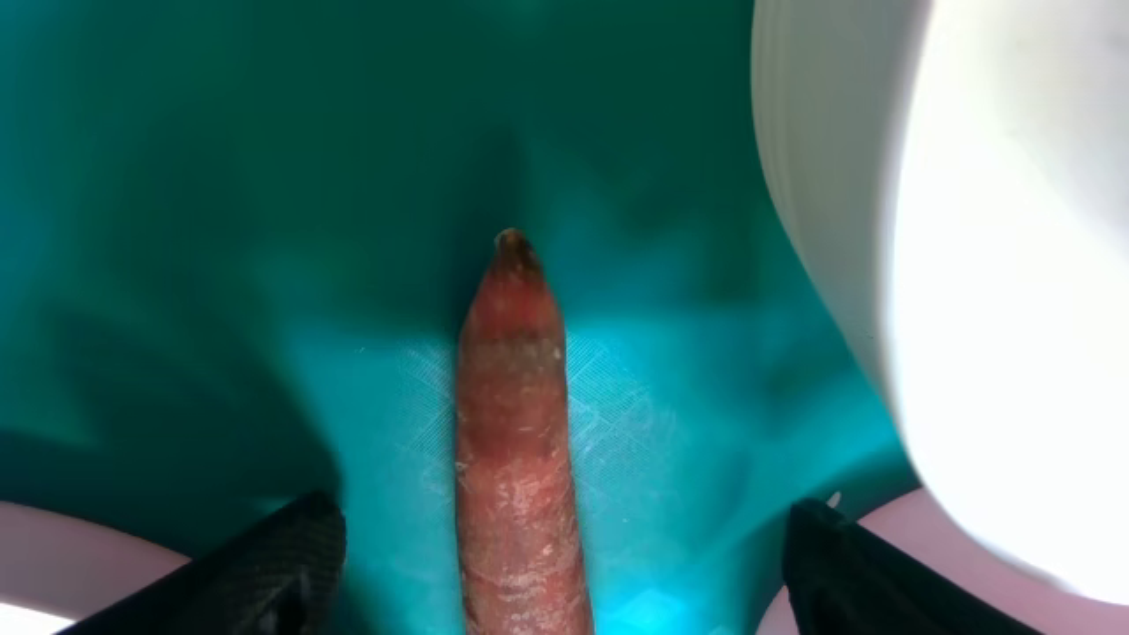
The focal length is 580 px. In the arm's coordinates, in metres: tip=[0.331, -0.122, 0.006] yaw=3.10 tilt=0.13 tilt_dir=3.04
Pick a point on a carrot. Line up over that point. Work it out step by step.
Carrot: at (519, 528)
Spot straight below the gripper: (560, 521)
Gap right in the picture ≈ -0.007 m
Gap up in the picture ≈ 0.007 m
Picture right, in the arm's axes = (cos(yaw), sin(yaw)) = (cos(3.10), sin(3.10)) = (-0.999, 0.042)
Picture up, in the arm's axes = (-sin(yaw), cos(yaw)) = (-0.042, -0.999)
Move = gap right * picture right + gap up * picture up = -0.007 * (-0.999, 0.042) + 0.007 * (-0.042, -0.999) = (0.007, -0.007) m
New position = tip + move = (0.331, -0.122) + (0.007, -0.007) = (0.338, -0.129) m
Distance to move = sqrt(0.007^2 + (-0.007)^2) = 0.010 m
Lined up already (within 0.02 m)? 0.010 < 0.02, so yes
